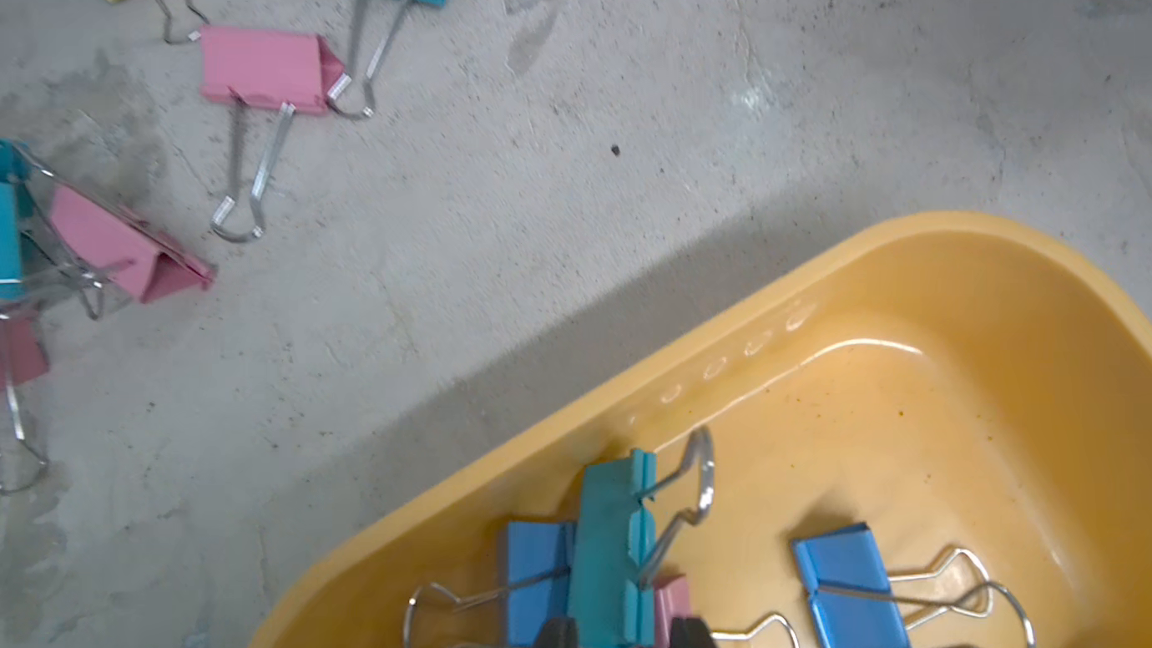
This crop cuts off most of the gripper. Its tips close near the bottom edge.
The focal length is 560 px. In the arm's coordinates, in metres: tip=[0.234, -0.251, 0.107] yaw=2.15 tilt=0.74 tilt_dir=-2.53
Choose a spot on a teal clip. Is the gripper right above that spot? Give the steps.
Teal clip: pixel (611, 602)
Spot straight below the gripper: (633, 593)
Gap right in the picture ≈ -0.005 m
Gap up in the picture ≈ -0.003 m
Picture right, in the arm's axes = (cos(yaw), sin(yaw)) = (cos(2.15), sin(2.15)) = (-0.547, 0.837)
Picture up, in the arm's axes = (-sin(yaw), cos(yaw)) = (-0.837, -0.547)
Move = gap right * picture right + gap up * picture up = -0.005 * (-0.547, 0.837) + (-0.003) * (-0.837, -0.547) = (0.005, -0.003) m
Target = tip + move = (0.234, -0.251) + (0.005, -0.003) = (0.239, -0.254) m
Length of the move = sqrt(0.005^2 + (-0.003)^2) = 0.006 m
Lined up (within 0.02 m)? 0.006 < 0.02, so yes
